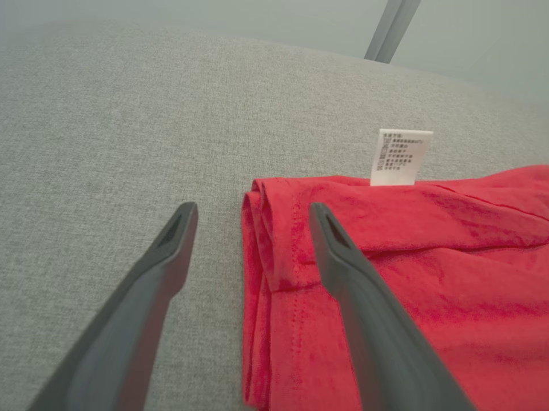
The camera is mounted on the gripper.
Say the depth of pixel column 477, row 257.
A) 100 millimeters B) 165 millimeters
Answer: B) 165 millimeters
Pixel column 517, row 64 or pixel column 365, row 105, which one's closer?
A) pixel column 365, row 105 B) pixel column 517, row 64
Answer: A) pixel column 365, row 105
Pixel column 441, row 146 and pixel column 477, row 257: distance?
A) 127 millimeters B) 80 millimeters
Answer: A) 127 millimeters
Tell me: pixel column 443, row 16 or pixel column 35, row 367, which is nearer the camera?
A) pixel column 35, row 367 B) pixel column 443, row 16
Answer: A) pixel column 35, row 367
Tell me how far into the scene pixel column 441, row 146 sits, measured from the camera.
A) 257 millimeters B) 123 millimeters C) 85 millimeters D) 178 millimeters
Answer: A) 257 millimeters
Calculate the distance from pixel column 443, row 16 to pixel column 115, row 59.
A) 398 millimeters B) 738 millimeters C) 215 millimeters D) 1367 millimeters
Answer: B) 738 millimeters
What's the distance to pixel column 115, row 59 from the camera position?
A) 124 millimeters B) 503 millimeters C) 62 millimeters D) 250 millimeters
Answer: D) 250 millimeters
